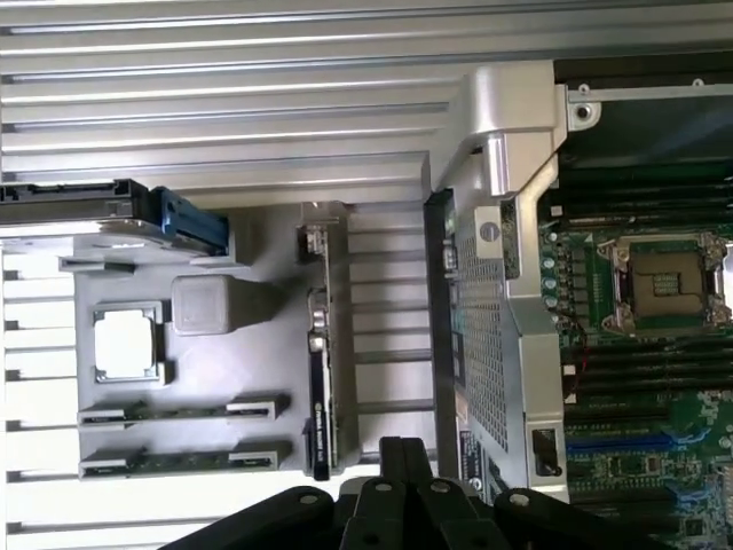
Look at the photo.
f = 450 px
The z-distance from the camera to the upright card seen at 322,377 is 0.278 metres.
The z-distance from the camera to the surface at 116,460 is 0.325 metres.
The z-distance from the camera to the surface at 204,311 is 0.216 metres.
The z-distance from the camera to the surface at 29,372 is 0.360 metres.
